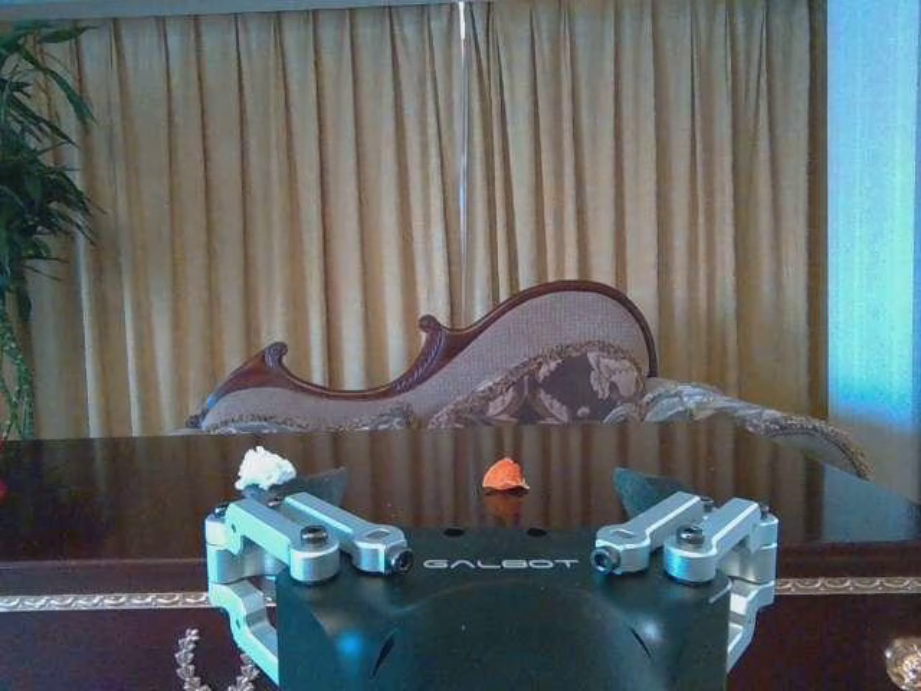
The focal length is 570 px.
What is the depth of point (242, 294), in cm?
256.5
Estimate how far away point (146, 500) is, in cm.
58.0
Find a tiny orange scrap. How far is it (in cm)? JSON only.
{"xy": [504, 475], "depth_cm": 56.2}
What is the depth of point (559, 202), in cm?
254.9
